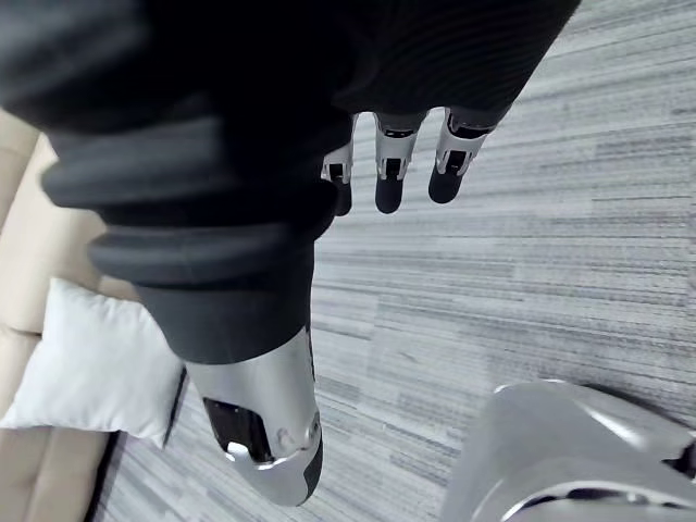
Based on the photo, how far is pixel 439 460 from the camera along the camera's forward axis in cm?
56.0

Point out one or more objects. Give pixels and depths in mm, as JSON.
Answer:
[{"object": "white cushion", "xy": [92, 368], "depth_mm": 873}]

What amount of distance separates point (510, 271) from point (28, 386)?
45.96 inches

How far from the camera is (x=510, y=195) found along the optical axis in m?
0.618

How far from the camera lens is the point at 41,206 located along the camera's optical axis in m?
1.017

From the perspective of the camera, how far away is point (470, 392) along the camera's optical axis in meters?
0.565

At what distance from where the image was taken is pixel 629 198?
515 millimetres

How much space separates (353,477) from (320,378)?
0.203m

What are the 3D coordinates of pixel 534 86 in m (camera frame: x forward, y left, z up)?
(0.645, -0.382, 0.370)

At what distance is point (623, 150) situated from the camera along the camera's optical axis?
0.535 metres

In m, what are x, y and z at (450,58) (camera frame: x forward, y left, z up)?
(0.061, -0.021, 0.040)

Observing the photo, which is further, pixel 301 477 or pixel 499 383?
pixel 499 383

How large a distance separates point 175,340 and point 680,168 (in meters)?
0.714

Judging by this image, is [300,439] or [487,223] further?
[487,223]

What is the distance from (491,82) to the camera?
7.3cm

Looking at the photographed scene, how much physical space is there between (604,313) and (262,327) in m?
0.599

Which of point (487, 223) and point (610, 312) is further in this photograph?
point (487, 223)

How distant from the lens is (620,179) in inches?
20.79
